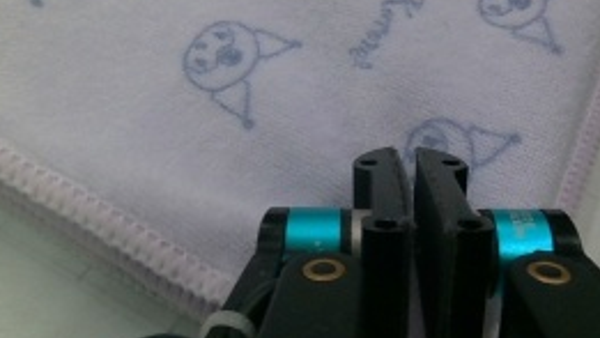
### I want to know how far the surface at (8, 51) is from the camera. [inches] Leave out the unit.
5.0

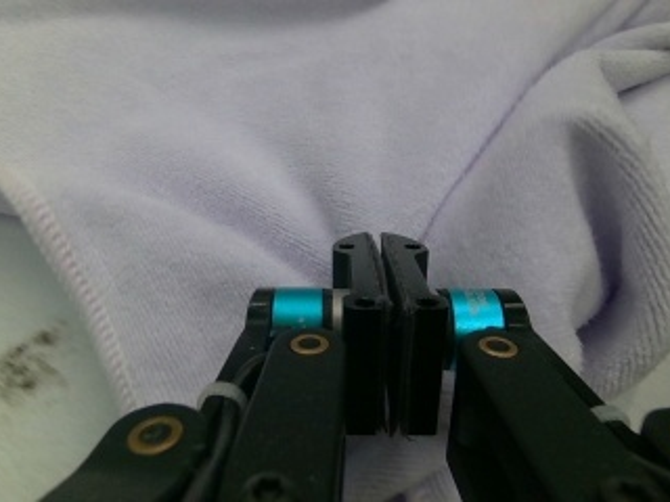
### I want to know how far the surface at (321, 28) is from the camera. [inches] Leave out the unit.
7.8

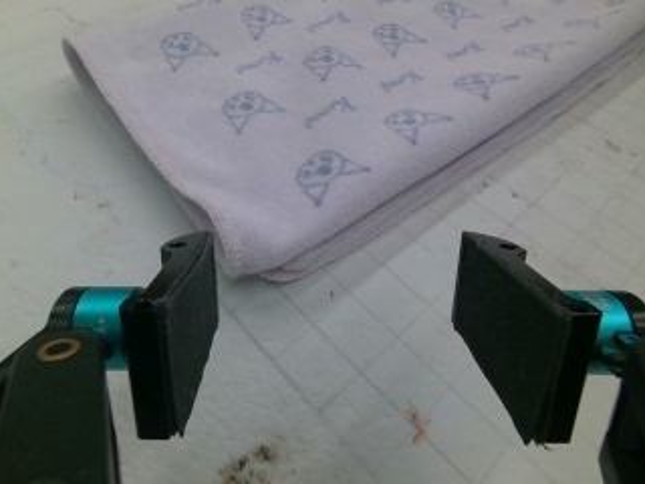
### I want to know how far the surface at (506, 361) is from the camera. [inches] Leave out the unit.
3.4

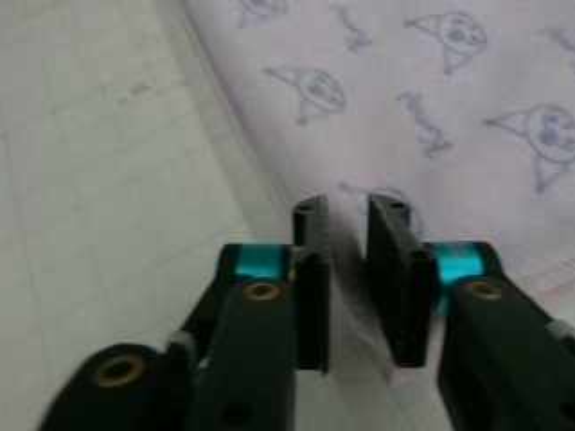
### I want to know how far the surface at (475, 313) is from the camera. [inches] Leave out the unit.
2.4

